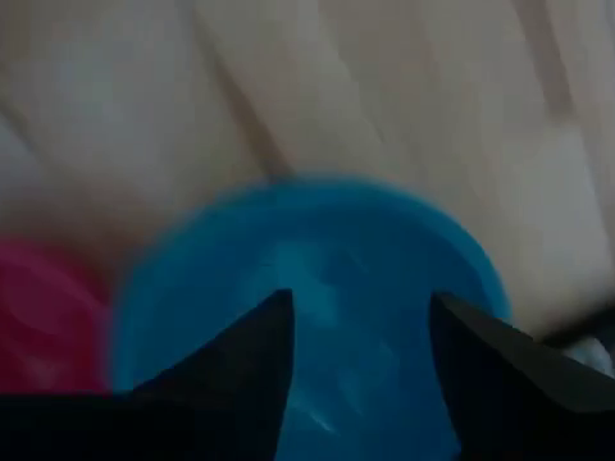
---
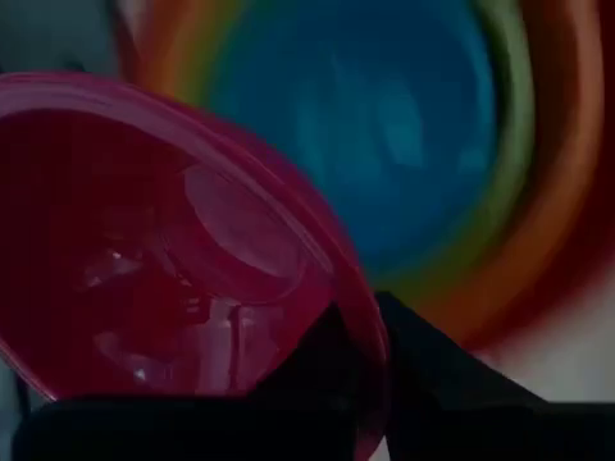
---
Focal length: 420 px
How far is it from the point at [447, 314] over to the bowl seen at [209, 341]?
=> Roughly 0.109 metres
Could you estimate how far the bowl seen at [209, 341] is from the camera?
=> Roughly 0.137 metres
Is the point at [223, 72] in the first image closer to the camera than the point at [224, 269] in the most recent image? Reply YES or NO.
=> NO
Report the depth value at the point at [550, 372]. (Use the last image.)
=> Roughly 0.251 metres
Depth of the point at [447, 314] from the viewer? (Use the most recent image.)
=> Roughly 0.188 metres
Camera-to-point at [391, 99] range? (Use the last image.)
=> Roughly 0.208 metres
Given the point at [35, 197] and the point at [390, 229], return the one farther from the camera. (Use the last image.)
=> The point at [390, 229]
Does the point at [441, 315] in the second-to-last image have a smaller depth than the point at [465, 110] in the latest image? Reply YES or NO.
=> YES
